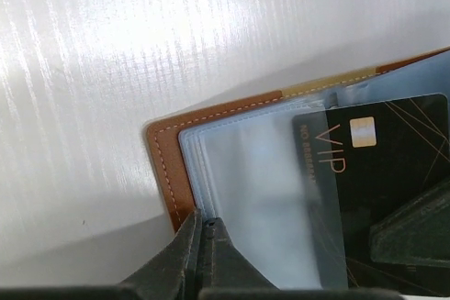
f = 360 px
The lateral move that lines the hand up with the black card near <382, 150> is 0.067 metres right.
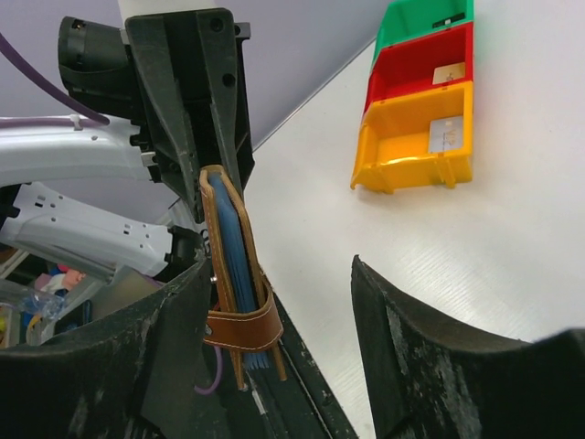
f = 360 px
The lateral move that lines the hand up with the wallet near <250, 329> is 0.014 metres left.
